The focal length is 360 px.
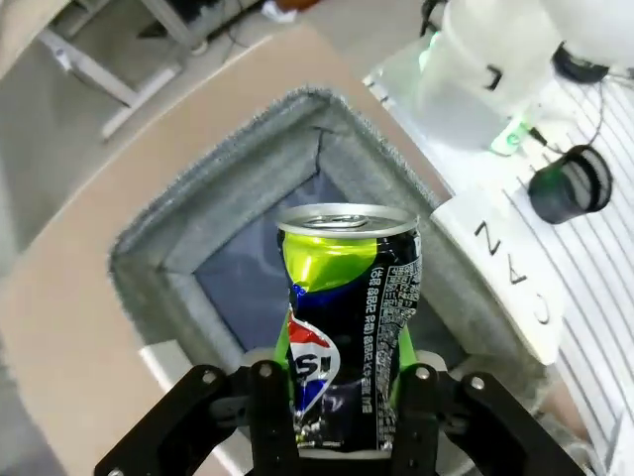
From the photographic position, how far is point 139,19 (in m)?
1.315

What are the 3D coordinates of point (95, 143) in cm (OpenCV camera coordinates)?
(-88.3, -42.4, 126.7)

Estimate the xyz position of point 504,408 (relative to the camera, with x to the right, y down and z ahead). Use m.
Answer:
(0.057, 0.047, 0.086)

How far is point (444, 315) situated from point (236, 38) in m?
1.341

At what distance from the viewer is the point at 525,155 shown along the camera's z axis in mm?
345

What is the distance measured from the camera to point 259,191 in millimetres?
304

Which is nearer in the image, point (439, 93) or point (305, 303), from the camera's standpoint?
point (305, 303)

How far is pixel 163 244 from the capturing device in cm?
28.9

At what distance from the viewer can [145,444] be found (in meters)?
0.077

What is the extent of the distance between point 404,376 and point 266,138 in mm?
187

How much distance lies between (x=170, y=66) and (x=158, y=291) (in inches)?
50.54

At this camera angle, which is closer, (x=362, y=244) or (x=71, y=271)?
(x=362, y=244)

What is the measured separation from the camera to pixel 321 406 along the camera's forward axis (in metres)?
0.110

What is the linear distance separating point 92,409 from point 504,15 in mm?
510

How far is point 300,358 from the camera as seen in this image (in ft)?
0.369

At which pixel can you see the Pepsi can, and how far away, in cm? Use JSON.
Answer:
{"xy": [347, 298], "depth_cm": 10.9}

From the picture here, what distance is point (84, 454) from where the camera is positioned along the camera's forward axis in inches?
11.79

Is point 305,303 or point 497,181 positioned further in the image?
point 497,181
